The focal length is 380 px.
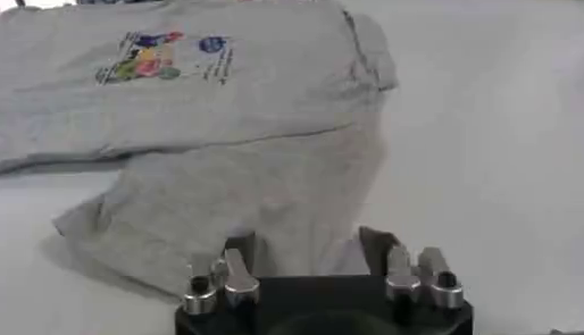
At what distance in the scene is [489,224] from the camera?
0.769 feet

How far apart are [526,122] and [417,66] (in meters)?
0.119

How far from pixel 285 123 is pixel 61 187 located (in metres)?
0.179

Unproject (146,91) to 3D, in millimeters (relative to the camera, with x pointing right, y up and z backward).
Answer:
(-140, 73, -363)

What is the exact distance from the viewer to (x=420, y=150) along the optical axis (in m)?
0.288

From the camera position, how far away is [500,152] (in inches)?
11.06

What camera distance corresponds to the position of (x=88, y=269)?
0.232 m

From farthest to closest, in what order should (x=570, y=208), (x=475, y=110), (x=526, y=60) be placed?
(x=526, y=60)
(x=475, y=110)
(x=570, y=208)

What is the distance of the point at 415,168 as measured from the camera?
0.274 meters

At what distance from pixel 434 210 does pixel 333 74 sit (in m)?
0.189

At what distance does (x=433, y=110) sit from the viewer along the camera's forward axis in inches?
12.79

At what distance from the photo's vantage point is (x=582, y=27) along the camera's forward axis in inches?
16.79

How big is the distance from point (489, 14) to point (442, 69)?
15.4cm

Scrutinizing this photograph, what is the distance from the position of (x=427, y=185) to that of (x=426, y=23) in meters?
0.271

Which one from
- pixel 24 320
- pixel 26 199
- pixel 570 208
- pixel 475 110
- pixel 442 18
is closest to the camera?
pixel 24 320

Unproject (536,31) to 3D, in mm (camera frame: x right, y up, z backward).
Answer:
(283, 158, -423)

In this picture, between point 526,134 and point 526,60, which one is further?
point 526,60

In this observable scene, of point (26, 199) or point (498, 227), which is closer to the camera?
point (498, 227)

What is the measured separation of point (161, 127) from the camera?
1.053 feet

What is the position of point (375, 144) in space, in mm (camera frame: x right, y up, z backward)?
(66, 18, -297)

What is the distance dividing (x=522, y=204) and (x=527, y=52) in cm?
22.7

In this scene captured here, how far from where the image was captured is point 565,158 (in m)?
0.273

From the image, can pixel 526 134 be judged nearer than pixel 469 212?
No
